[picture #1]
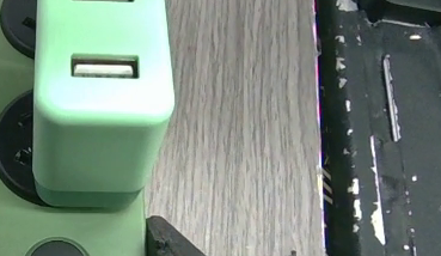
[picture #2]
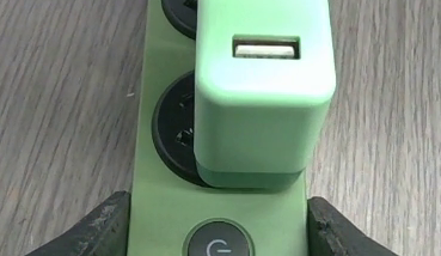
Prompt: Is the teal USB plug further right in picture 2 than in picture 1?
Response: Yes

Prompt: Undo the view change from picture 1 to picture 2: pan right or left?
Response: Right

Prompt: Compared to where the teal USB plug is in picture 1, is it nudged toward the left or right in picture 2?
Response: Right

